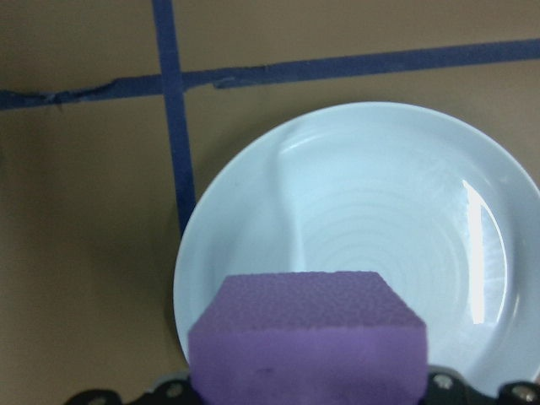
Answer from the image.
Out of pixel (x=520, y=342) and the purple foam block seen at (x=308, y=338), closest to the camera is the purple foam block seen at (x=308, y=338).
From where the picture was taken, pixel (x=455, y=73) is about 8 inches away.
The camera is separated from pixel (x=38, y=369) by 9 inches.
